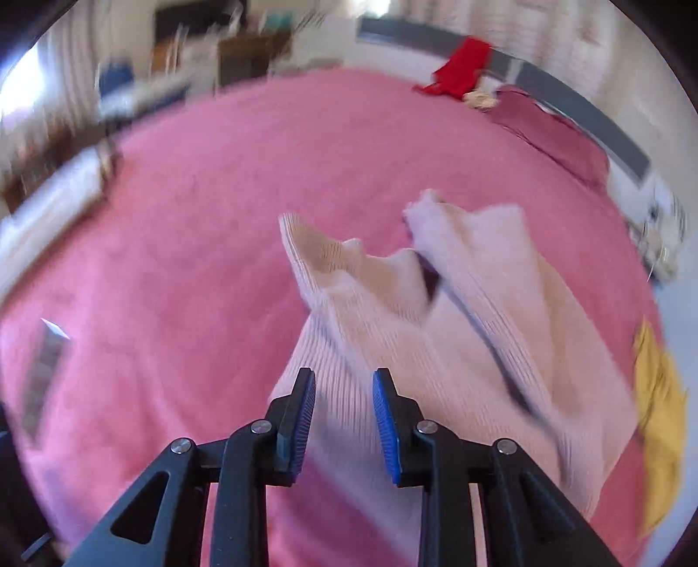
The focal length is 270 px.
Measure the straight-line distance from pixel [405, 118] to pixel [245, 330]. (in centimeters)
78.4

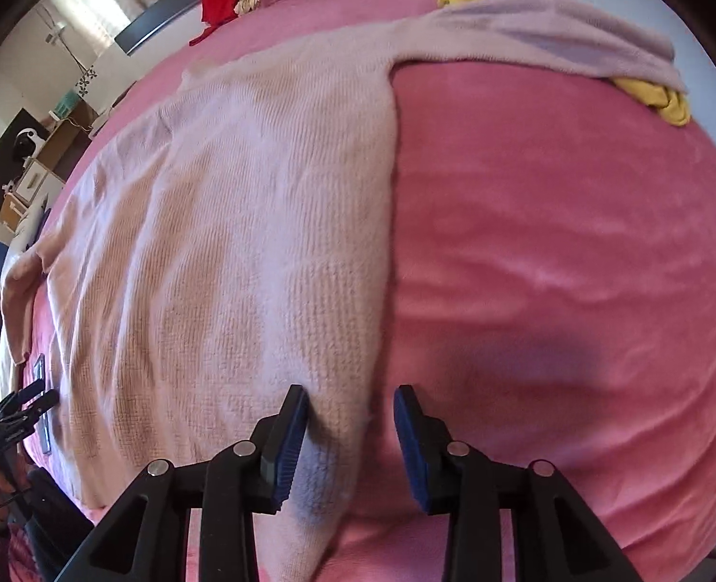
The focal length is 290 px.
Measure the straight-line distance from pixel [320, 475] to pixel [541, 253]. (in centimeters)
13.7

